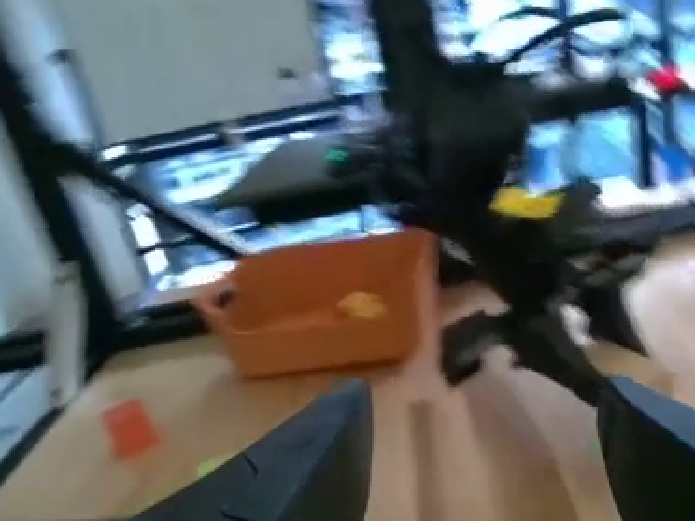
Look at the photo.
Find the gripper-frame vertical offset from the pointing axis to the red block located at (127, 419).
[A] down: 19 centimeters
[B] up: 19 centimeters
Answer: [A]
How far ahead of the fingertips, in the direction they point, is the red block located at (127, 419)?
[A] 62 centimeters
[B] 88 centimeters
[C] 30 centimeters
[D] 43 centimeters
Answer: [C]
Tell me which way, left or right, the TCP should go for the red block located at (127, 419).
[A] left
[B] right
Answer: [A]
